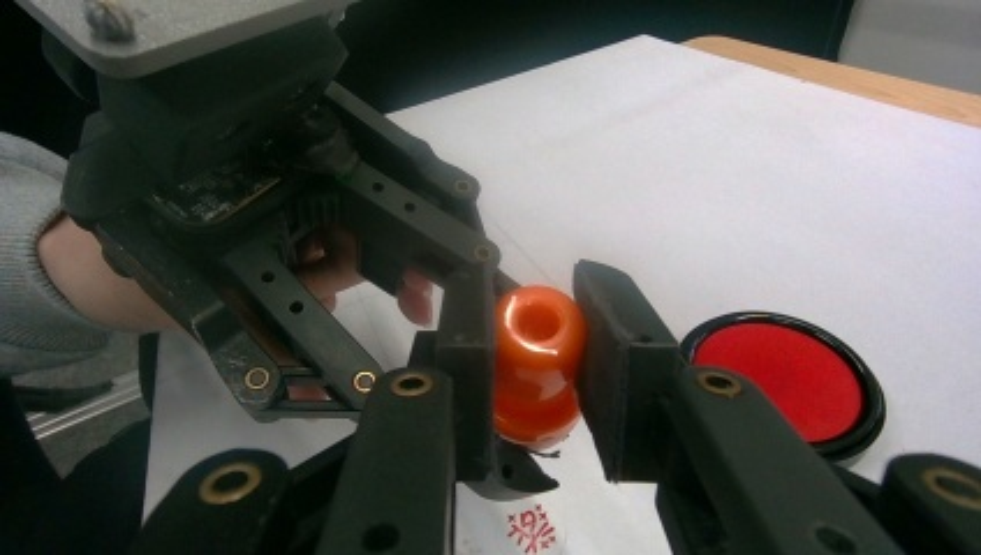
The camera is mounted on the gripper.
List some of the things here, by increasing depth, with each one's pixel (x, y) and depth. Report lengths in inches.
1. red ink pad: [829, 396], 7.0 in
2. white paper sheet: [718, 186], 12.1 in

